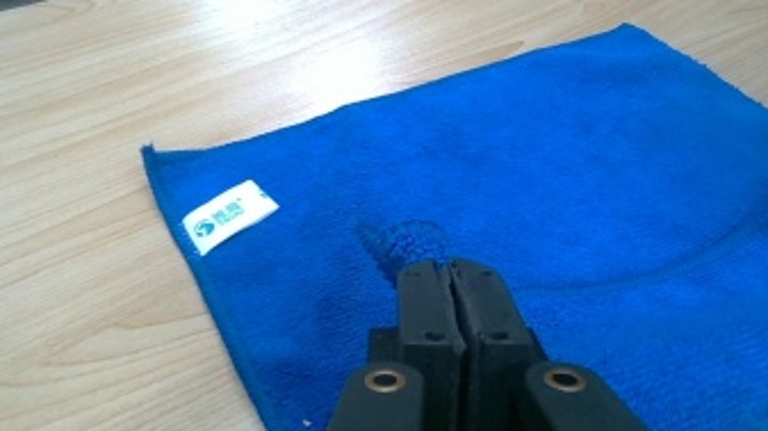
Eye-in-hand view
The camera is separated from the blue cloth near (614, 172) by 22.6 cm.
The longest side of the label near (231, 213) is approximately 3.5 cm.
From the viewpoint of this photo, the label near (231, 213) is 19.9 cm away.
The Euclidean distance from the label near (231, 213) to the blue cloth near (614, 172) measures 17.0 cm.
